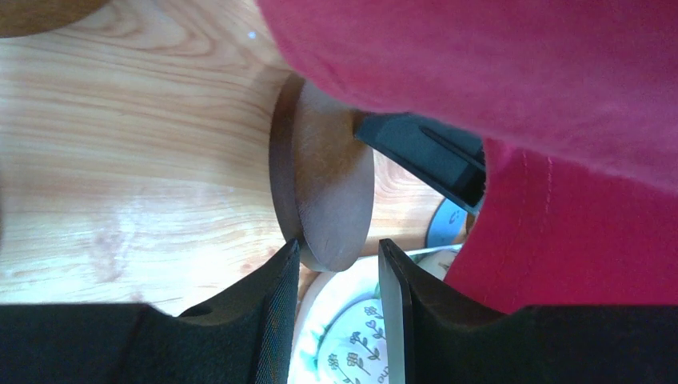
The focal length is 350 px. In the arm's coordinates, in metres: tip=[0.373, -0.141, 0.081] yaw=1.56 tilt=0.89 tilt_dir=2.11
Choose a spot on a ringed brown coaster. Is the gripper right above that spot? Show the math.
Ringed brown coaster: at (321, 163)
Where the gripper would land: (254, 188)
Offset right in the picture: about 0.008 m
Offset up in the picture: about 0.026 m
Picture right, in the arm's axes = (cos(yaw), sin(yaw)) = (cos(1.56), sin(1.56)) = (0.011, 1.000)
Picture up, in the arm's axes = (-sin(yaw), cos(yaw)) = (-1.000, 0.011)
Move = offset right * picture right + offset up * picture up = 0.008 * (0.011, 1.000) + 0.026 * (-1.000, 0.011) = (-0.026, 0.008) m
Goal = tip + move = (0.373, -0.141) + (-0.026, 0.008) = (0.347, -0.133) m
Distance to move = sqrt((-0.026)^2 + 0.008^2) = 0.027 m
Lined up (within 0.02 m)? 0.027 >= 0.02, so no
